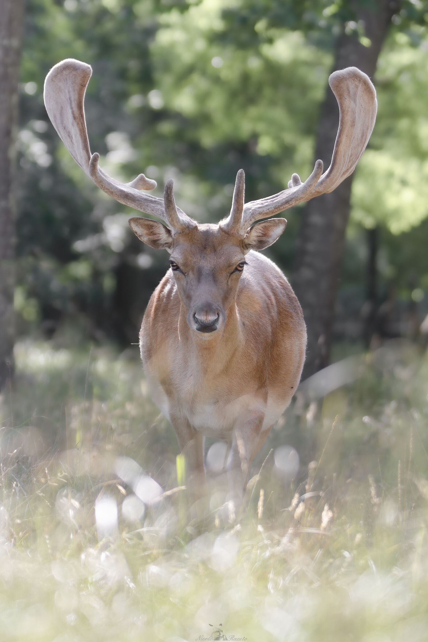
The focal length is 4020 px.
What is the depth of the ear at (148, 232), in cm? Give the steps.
Endpoints: (129, 224), (173, 240)
Physical size ≈ 10.0 cm
Size in pixels = √((173 − 129)² + (240 − 224)²) = 47 px
Distance from the camera = focal length × physical size ÷ size in pixels = 4020 × 10.0 ÷ 47 = 855.3 cm
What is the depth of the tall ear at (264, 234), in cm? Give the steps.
Endpoints: (242, 241), (285, 227)
Physical size ≈ 9.7 cm
Size in pixels = √((285 − 242)² + (241 − 227)²) = 45 px
Distance from the camera = focal length × physical size ÷ size in pixels = 4020 × 9.7 ÷ 45 = 866.5 cm
